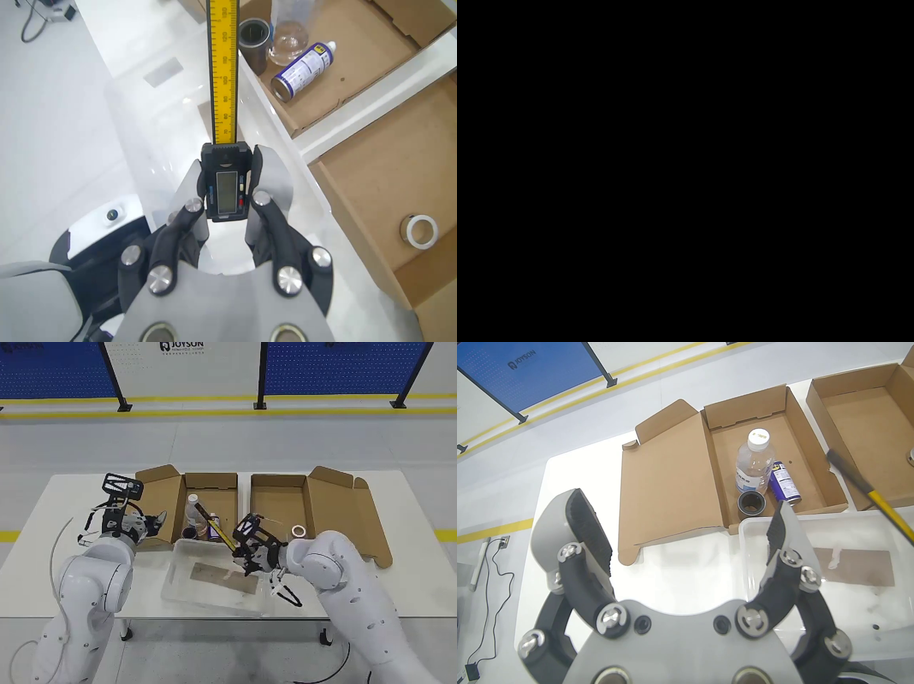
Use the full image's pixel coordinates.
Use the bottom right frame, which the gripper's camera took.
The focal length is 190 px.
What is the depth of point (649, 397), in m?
1.999
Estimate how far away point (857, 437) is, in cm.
41.2
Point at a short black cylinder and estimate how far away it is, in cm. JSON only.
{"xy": [751, 503], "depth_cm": 36.4}
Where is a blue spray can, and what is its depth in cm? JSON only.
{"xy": [785, 481], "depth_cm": 37.5}
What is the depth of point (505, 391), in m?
2.284
